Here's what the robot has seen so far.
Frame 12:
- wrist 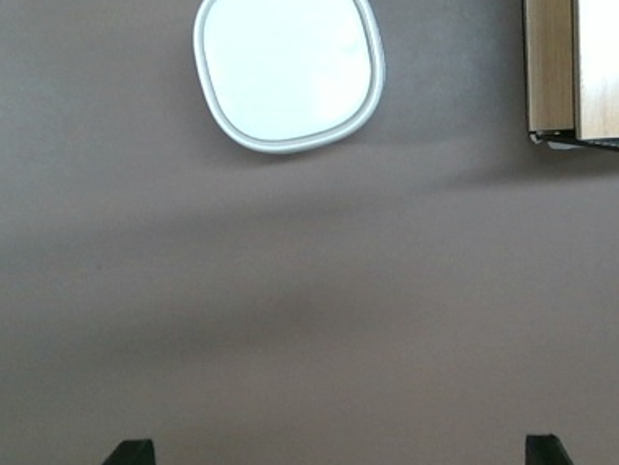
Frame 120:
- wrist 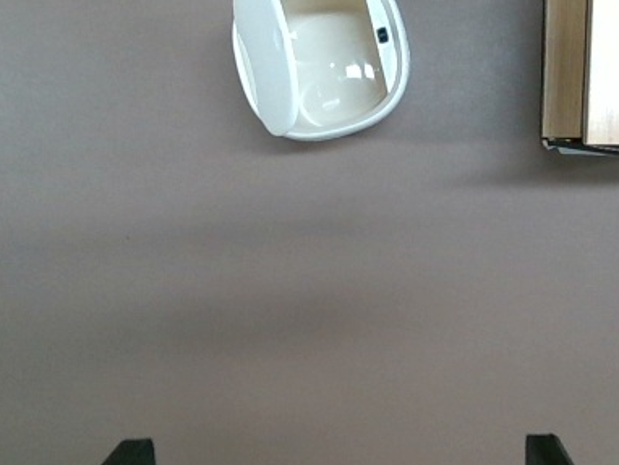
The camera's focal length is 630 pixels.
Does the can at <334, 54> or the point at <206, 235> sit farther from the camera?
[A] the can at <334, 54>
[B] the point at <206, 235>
B
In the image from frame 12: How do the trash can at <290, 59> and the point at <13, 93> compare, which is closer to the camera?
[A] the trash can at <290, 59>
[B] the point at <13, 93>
A
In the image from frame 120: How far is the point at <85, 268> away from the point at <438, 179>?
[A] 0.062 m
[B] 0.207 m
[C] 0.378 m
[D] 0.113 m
C
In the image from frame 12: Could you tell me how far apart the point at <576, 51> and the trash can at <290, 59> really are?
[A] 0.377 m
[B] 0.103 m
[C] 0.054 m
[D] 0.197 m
D
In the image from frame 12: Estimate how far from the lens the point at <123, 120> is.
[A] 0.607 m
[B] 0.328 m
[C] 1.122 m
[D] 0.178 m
A
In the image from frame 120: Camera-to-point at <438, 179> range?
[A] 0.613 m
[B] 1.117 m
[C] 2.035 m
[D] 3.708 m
A
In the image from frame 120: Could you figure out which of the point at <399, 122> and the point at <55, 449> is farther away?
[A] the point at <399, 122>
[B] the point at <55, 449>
B
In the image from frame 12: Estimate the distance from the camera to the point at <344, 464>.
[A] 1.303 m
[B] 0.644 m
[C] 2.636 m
B
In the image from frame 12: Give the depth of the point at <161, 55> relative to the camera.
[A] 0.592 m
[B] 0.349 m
A
